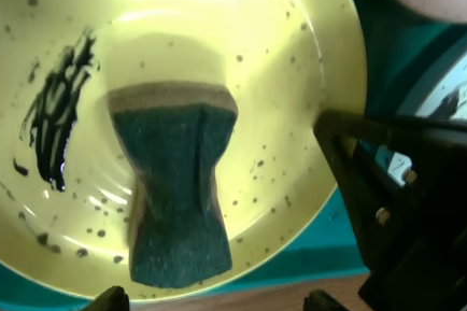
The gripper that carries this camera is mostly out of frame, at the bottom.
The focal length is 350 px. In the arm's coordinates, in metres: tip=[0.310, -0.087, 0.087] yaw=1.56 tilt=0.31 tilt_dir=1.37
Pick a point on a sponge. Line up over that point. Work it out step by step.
Sponge: pixel (178, 196)
Spot straight below the gripper: (170, 191)
Error right in the image ≈ 0.003 m
Error up in the image ≈ -0.003 m
Image right, in the arm's axes = (cos(yaw), sin(yaw)) = (cos(1.56), sin(1.56)) = (0.011, 1.000)
Image up, in the arm's axes = (-sin(yaw), cos(yaw)) = (-1.000, 0.011)
Move = error right * image right + error up * image up = 0.003 * (0.011, 1.000) + (-0.003) * (-1.000, 0.011) = (0.003, 0.003) m
Goal = tip + move = (0.310, -0.087) + (0.003, 0.003) = (0.313, -0.084) m
Distance to move = sqrt(0.003^2 + 0.003^2) = 0.004 m
Lined up to begin with (within 0.02 m)? 0.004 < 0.02, so yes
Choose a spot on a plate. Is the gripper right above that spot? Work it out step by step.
Plate: pixel (289, 83)
Spot straight below the gripper: (170, 191)
Error right in the image ≈ 0.067 m
Error up in the image ≈ 0.034 m
Image right, in the arm's axes = (cos(yaw), sin(yaw)) = (cos(1.56), sin(1.56)) = (0.011, 1.000)
Image up, in the arm's axes = (-sin(yaw), cos(yaw)) = (-1.000, 0.011)
Move = error right * image right + error up * image up = 0.067 * (0.011, 1.000) + 0.034 * (-1.000, 0.011) = (-0.033, 0.067) m
Goal = tip + move = (0.310, -0.087) + (-0.033, 0.067) = (0.277, -0.020) m
Distance to move = sqrt((-0.033)^2 + 0.067^2) = 0.075 m
Lined up (within 0.02 m)? 0.075 >= 0.02, so no
